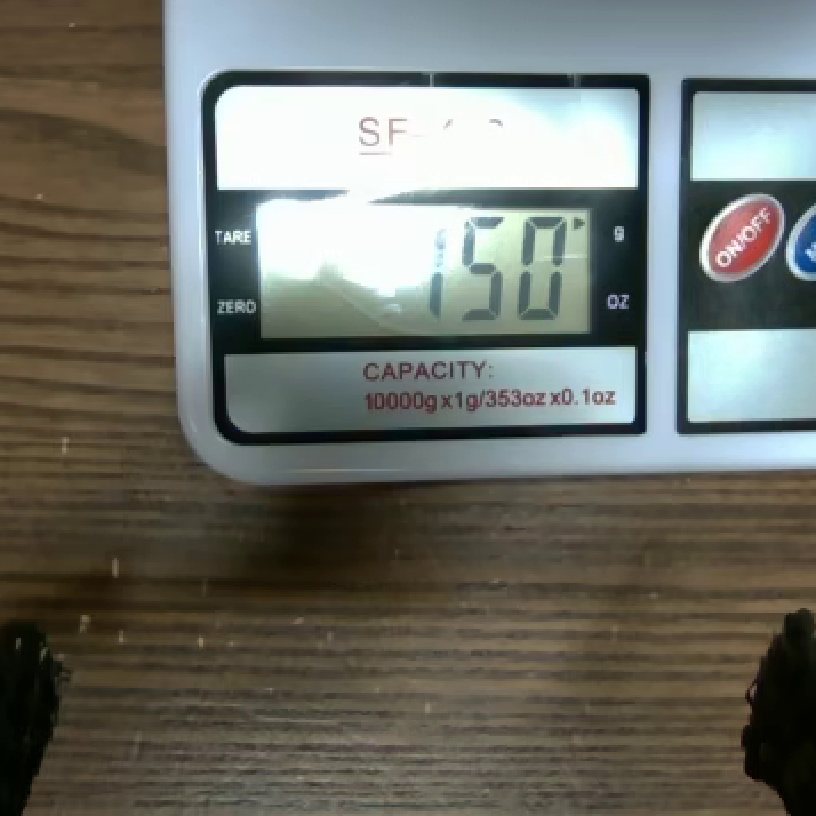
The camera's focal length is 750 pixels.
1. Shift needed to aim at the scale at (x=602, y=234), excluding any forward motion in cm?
To center the scale on the tool axis, the gripper moves 3.0 cm right and 4.5 cm up.
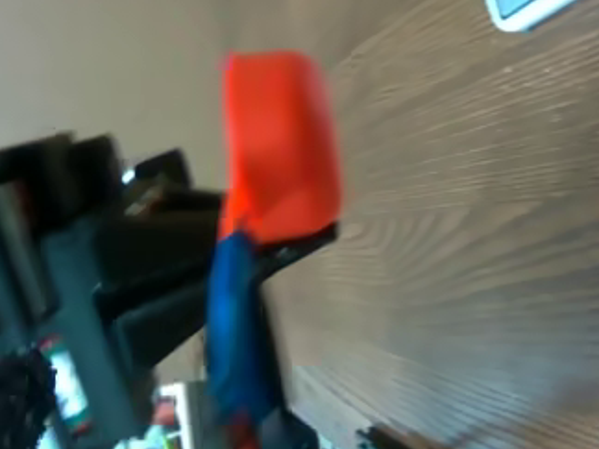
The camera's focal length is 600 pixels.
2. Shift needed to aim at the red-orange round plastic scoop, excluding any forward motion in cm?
To center the red-orange round plastic scoop on the tool axis, the gripper moves 1.8 cm left and 0.1 cm up.
